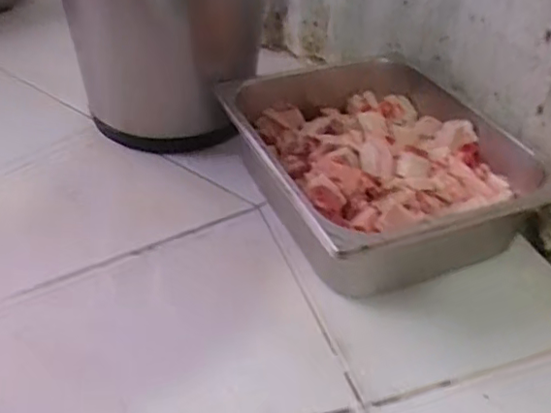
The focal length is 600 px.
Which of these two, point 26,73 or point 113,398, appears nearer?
point 113,398

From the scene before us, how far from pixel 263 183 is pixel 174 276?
14.5 centimetres

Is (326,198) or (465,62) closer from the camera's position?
(326,198)

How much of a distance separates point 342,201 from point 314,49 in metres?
0.486

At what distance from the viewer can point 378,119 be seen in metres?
0.722

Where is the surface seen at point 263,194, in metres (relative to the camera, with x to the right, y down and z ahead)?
(-0.014, -0.014, 0.684)

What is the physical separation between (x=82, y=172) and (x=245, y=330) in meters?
0.305

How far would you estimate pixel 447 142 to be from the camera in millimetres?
696

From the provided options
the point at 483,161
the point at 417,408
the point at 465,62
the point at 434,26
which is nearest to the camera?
the point at 417,408

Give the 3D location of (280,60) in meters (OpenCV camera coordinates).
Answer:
(0.008, -0.234, 0.963)

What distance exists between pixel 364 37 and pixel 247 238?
41.1 cm

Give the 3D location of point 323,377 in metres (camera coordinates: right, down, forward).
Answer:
(0.055, 0.198, 0.697)

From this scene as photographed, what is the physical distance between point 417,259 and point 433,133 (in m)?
0.190

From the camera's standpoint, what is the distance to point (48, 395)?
610 millimetres

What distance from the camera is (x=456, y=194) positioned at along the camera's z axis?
2.121 feet

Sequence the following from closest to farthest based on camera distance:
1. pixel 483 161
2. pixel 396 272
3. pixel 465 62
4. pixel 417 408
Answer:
pixel 417 408 → pixel 396 272 → pixel 483 161 → pixel 465 62

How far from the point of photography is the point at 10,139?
82.9cm

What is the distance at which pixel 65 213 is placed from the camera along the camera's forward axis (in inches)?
31.56

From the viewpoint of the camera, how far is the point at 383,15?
2.896 ft

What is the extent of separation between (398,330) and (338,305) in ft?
0.228

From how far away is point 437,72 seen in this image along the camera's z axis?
77.6cm

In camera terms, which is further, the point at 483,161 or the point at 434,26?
the point at 434,26

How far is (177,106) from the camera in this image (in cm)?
107.7
